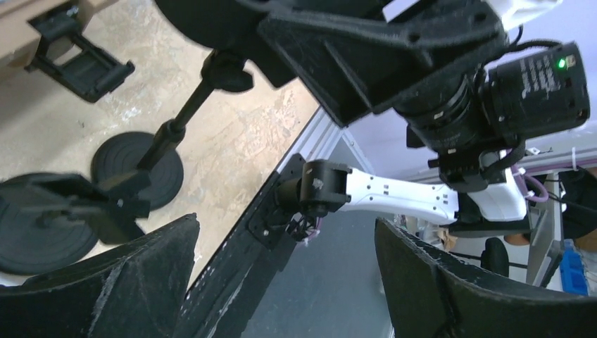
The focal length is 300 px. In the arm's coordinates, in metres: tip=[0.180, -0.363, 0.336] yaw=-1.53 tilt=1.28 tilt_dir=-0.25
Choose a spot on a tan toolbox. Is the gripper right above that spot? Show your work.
Tan toolbox: at (42, 24)
Going straight down, the gripper lands at: (110, 251)
Gap right in the picture ≈ -0.112 m
Gap up in the picture ≈ 0.152 m
Picture right, in the arm's axes = (cos(yaw), sin(yaw)) = (cos(-1.53), sin(-1.53)) = (0.041, -0.999)
Picture up, in the arm's axes = (-sin(yaw), cos(yaw)) = (0.999, 0.041)
Move = gap right × picture right + gap up × picture up = -0.112 × (0.041, -0.999) + 0.152 × (0.999, 0.041) = (0.147, 0.118) m
New position = tip + move = (0.180, -0.363) + (0.147, 0.118) = (0.327, -0.245) m
Length of the move = √(0.147² + 0.118²) = 0.189 m
Lined up (within 0.02 m)? 0.189 ≥ 0.02, so no
